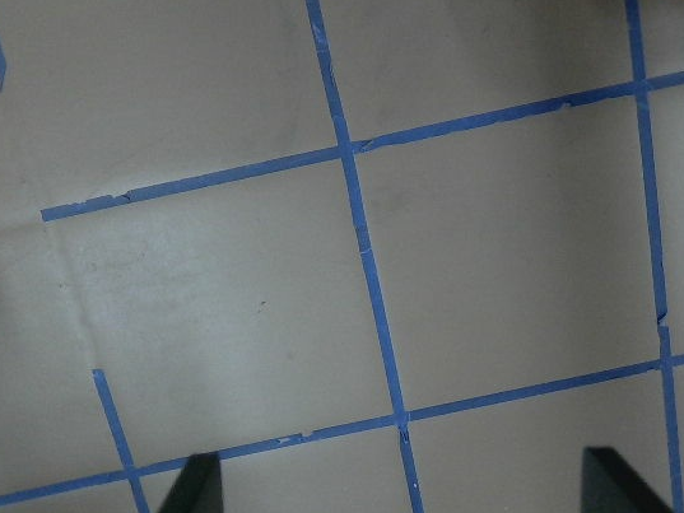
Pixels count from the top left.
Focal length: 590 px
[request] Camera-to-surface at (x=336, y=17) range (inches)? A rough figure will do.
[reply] 17
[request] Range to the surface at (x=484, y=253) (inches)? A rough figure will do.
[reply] 19
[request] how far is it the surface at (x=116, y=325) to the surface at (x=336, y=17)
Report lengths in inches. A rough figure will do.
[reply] 12
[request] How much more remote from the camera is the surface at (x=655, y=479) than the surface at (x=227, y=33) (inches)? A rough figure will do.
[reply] 4
